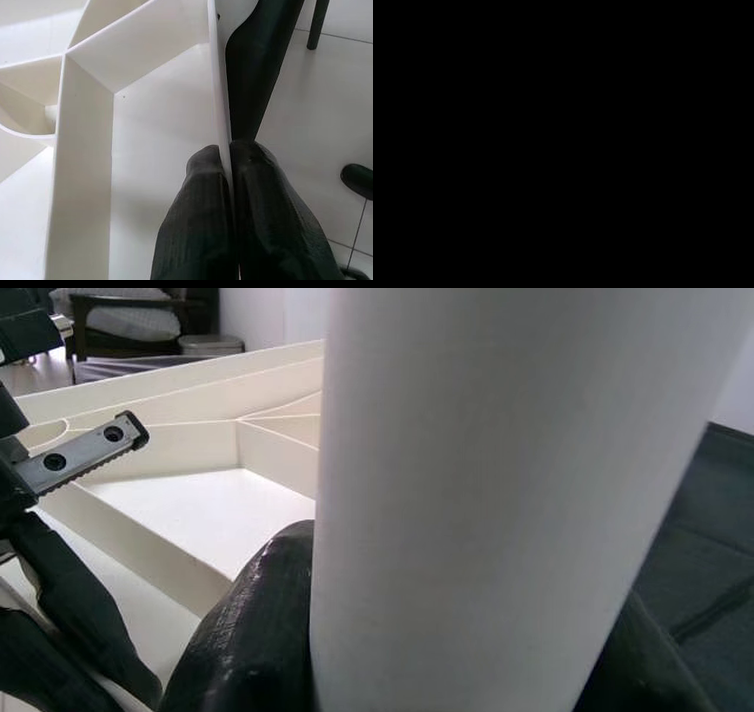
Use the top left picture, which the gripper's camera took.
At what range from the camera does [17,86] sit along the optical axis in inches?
5.90

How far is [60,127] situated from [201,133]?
2.15 inches

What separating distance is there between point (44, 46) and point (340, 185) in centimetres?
74.5

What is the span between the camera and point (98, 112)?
139 mm

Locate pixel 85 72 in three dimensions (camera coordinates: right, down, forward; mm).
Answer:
(-45, -30, 137)

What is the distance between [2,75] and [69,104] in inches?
1.78

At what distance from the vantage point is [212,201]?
0.212 ft

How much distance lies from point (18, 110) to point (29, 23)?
0.227 feet

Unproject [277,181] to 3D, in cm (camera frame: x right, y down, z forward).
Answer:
(2.0, 0.9, 6.6)

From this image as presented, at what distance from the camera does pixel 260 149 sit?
7.7 cm

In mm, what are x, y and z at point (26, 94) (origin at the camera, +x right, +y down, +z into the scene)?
(-80, -23, 155)

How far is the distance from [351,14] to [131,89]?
0.92 metres

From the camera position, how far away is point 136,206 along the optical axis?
124 mm

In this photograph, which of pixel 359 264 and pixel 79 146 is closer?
pixel 79 146

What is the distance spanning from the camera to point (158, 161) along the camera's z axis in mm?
128

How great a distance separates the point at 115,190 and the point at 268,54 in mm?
94

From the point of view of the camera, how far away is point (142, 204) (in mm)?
124

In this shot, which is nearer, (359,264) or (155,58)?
(155,58)

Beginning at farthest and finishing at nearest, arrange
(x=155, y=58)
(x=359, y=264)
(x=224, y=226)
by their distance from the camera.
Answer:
(x=359, y=264), (x=155, y=58), (x=224, y=226)

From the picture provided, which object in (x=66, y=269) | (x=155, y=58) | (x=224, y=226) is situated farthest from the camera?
(x=155, y=58)

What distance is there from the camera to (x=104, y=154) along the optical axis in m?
0.13

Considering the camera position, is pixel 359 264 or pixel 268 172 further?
pixel 359 264

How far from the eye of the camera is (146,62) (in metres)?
0.14
